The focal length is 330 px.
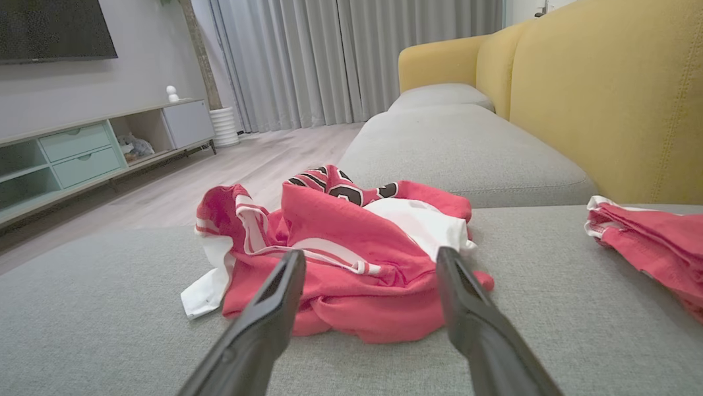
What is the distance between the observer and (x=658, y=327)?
7.90 inches

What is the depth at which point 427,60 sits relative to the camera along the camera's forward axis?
8.861 ft

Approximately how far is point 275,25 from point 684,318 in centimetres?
406.6

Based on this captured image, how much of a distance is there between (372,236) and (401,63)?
2.85 m

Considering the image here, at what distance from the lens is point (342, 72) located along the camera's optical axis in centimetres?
365.6

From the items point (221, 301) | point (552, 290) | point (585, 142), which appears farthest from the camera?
point (585, 142)

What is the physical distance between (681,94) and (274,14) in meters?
3.84

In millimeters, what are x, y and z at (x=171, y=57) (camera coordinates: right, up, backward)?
(-1619, 1264, -3117)

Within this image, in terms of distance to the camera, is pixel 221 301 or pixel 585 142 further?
pixel 585 142

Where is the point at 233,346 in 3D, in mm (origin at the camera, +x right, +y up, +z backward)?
(-26, -32, -69)

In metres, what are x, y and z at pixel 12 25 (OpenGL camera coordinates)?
(-1.910, 0.977, -1.899)

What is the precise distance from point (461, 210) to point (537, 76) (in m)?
0.98

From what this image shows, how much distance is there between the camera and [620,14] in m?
0.59

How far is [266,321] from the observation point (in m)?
0.08

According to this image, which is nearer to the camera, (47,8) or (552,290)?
(552,290)

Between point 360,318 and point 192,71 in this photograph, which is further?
point 192,71

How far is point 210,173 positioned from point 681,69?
2498 millimetres

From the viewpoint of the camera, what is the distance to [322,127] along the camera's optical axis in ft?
12.44

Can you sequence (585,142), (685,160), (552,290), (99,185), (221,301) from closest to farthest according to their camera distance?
(552,290) < (221,301) < (685,160) < (585,142) < (99,185)

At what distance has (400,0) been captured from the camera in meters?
3.31

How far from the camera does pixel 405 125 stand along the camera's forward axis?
1.08 metres

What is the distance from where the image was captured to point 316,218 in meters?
0.26

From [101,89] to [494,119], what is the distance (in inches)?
107.07
